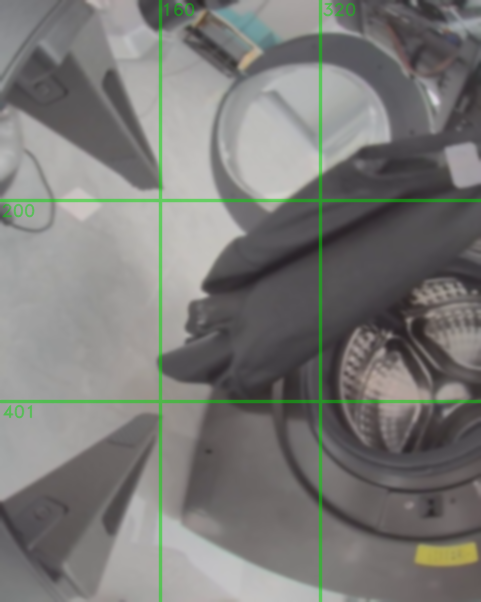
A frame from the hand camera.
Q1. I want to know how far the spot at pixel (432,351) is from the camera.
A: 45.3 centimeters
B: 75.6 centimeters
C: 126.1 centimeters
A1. A: 45.3 centimeters

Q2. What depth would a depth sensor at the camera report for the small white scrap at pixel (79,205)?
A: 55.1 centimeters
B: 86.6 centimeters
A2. A: 55.1 centimeters

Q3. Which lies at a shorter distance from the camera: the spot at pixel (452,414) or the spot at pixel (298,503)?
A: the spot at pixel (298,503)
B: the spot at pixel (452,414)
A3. A: the spot at pixel (298,503)

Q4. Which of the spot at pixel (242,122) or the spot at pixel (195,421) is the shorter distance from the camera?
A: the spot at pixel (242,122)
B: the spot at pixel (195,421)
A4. A: the spot at pixel (242,122)

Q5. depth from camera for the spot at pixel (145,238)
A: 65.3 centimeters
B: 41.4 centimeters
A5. A: 65.3 centimeters

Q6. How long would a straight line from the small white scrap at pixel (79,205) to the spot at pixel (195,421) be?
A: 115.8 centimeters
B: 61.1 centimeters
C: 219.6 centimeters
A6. B: 61.1 centimeters

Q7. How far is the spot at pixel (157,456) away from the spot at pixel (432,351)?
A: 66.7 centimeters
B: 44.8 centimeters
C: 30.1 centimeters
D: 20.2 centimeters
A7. A: 66.7 centimeters

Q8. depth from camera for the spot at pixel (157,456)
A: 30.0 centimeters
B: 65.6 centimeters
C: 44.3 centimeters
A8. C: 44.3 centimeters

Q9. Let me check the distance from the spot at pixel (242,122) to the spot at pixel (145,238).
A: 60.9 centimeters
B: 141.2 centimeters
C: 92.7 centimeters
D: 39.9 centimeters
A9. D: 39.9 centimeters

